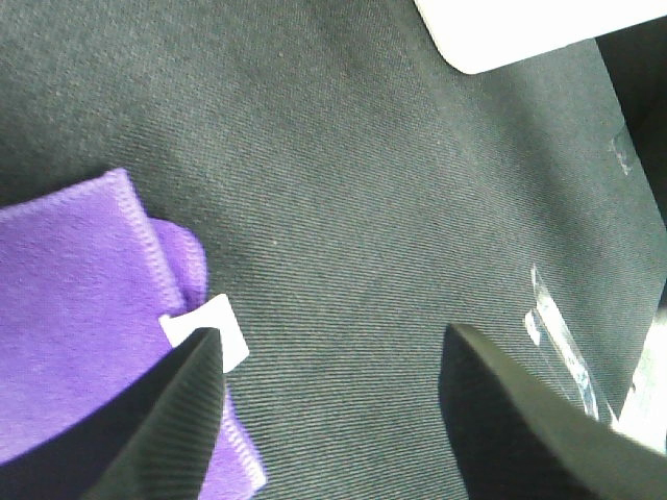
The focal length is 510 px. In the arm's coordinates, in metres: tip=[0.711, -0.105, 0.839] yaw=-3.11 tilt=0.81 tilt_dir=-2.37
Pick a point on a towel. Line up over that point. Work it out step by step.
Towel: pixel (73, 314)
Where the gripper would land: (161, 337)
Offset right in the image ≈ -0.034 m
Offset up in the image ≈ 0.009 m
Image right, in the arm's axes = (cos(yaw), sin(yaw)) = (cos(-3.11), sin(-3.11)) = (-1.000, -0.032)
Image up, in the arm's axes = (-sin(yaw), cos(yaw)) = (0.032, -1.000)
Move = offset right × image right + offset up × image up = -0.034 × (-1.000, -0.032) + 0.009 × (0.032, -1.000) = (0.034, -0.008) m
New position = tip + move = (0.711, -0.105) + (0.034, -0.008) = (0.745, -0.113) m
Distance to move = √(0.034² + (-0.008)²) = 0.035 m
Already lined up (within 0.02 m)? 0.035 ≥ 0.02, so no
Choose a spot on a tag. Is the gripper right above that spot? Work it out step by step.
Tag: pixel (231, 341)
Where the gripper would land: (161, 337)
Offset right in the image ≈ 0.028 m
Offset up in the image ≈ -0.002 m
Image right, in the arm's axes = (cos(yaw), sin(yaw)) = (cos(-3.11), sin(-3.11)) = (-1.000, -0.032)
Image up, in the arm's axes = (-sin(yaw), cos(yaw)) = (0.032, -1.000)
Move = offset right × image right + offset up × image up = 0.028 × (-1.000, -0.032) + (-0.002) × (0.032, -1.000) = (-0.028, 0.001) m
New position = tip + move = (0.711, -0.105) + (-0.028, 0.001) = (0.683, -0.104) m
Distance to move = √((-0.028)² + 0.001²) = 0.028 m
Lined up (within 0.02 m)? 0.028 ≥ 0.02, so no
